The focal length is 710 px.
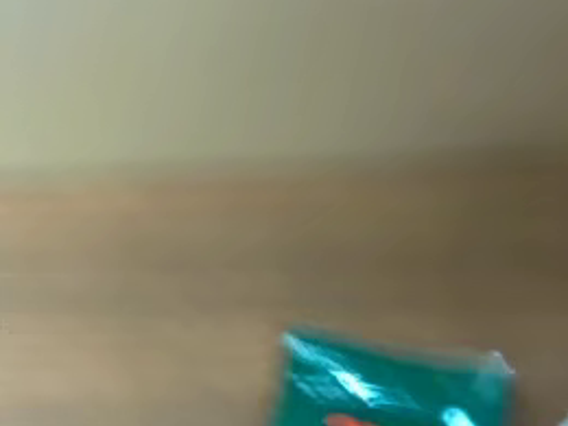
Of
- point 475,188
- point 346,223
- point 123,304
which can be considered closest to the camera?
point 123,304

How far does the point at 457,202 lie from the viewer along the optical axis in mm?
646

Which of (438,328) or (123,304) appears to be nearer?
(123,304)

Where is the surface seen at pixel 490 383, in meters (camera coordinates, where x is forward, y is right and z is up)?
(0.515, 0.138, -0.117)

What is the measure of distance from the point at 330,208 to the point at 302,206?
0.02 metres

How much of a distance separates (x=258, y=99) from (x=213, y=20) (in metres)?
0.08

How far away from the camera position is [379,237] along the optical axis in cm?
60.4

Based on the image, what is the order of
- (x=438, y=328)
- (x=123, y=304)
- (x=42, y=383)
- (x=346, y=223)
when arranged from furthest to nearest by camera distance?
(x=346, y=223)
(x=438, y=328)
(x=123, y=304)
(x=42, y=383)

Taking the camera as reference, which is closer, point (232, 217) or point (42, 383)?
point (42, 383)

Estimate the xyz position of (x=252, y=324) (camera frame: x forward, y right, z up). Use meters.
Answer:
(0.526, -0.025, -0.082)

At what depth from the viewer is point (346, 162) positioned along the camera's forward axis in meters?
0.62

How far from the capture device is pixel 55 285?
0.51 meters

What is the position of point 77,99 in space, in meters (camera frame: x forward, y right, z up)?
(0.496, -0.148, 0.082)

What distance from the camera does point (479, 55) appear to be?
561mm

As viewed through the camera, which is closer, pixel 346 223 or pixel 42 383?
pixel 42 383

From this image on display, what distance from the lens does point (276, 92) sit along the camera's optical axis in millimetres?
540

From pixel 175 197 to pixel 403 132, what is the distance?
0.633ft

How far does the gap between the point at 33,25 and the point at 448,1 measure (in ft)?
0.92

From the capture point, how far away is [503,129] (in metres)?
0.64

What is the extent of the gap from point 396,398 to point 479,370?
0.226 feet

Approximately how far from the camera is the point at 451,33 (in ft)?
1.77

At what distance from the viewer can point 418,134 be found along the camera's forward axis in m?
0.62

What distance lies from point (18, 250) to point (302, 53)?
0.26 meters
